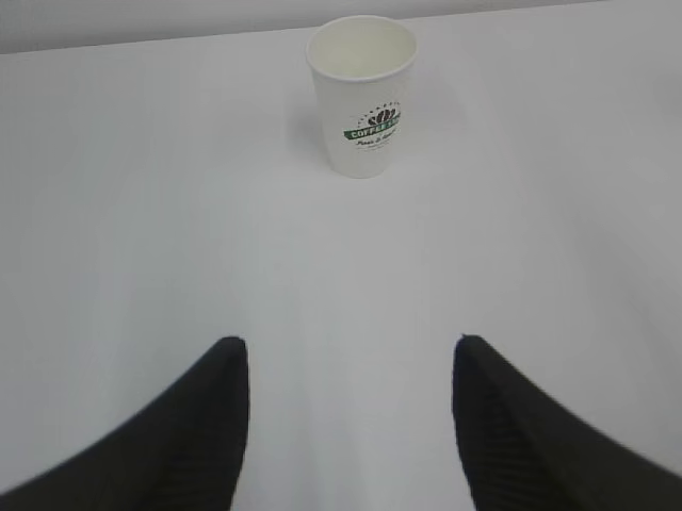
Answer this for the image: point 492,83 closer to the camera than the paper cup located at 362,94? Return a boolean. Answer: False
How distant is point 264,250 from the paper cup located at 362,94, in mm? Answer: Around 150 mm.
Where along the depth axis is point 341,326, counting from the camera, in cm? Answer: 39.4 cm from the camera.
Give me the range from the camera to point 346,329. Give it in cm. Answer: Around 39.2 cm.
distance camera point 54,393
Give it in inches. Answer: Approximately 14.4 in.
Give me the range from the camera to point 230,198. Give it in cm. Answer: That's 47.8 cm.
